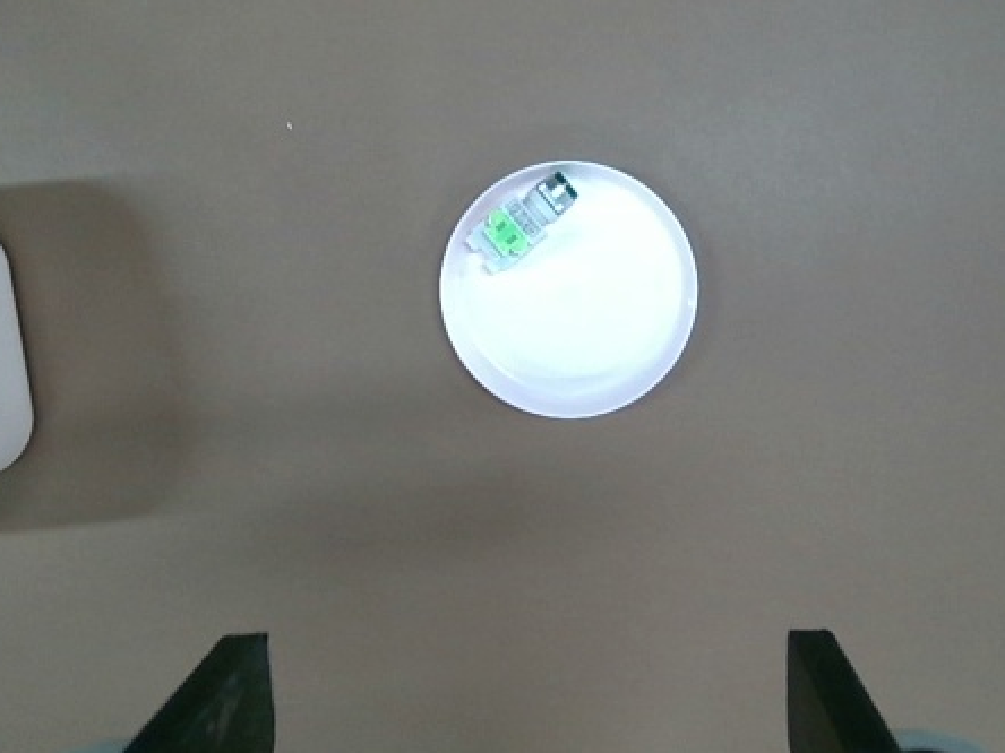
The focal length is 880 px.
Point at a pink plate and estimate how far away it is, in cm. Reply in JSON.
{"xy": [607, 338], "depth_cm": 64.4}
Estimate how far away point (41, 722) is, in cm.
68.3
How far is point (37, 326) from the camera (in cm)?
65.5
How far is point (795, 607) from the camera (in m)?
0.67
